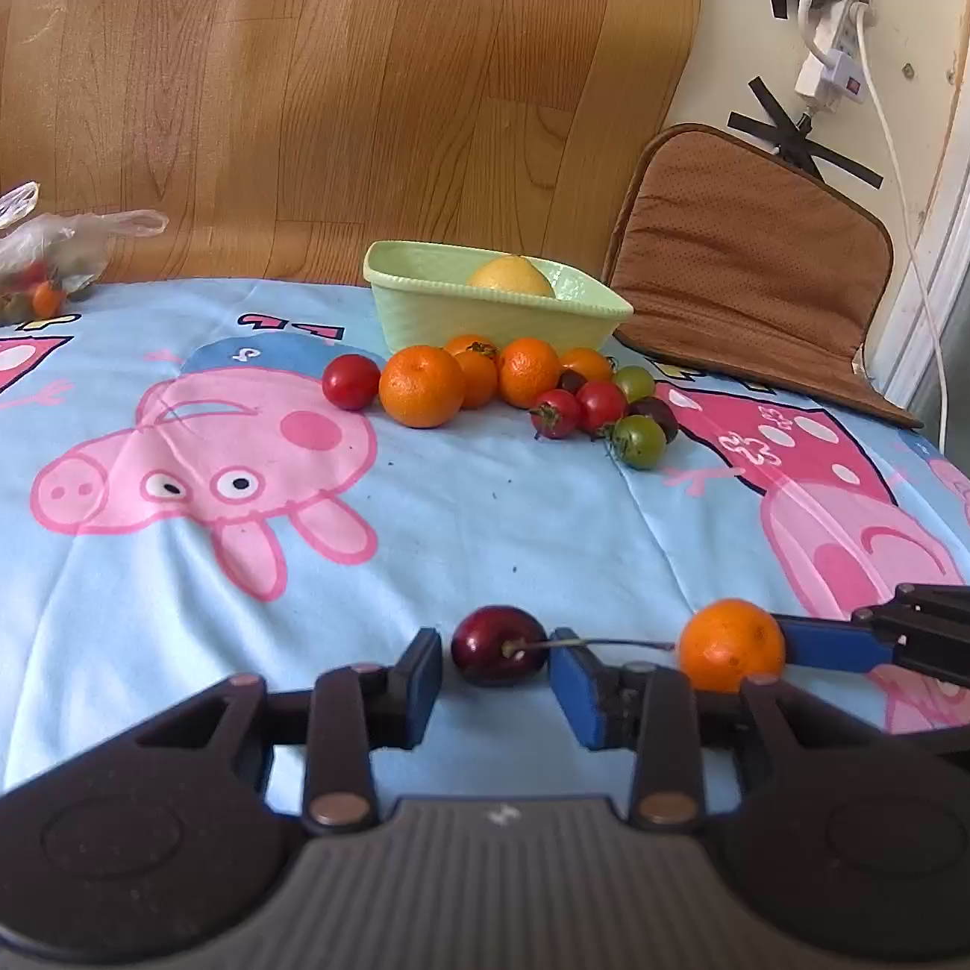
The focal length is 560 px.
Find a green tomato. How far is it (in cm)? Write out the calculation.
Location: (636, 439)
Endpoints: (619, 421), (659, 461)
Apparent size = √((659 - 619)² + (461 - 421)²) = 57 px
True size ≈ 2.8 cm
Depth = focal length · true size / apparent size = 560 · 2.8 / 57 = 27.5 cm
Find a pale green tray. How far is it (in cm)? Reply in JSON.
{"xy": [424, 301], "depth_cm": 29.8}
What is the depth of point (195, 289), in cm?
38.8
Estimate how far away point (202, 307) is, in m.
0.355
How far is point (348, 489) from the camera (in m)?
0.220
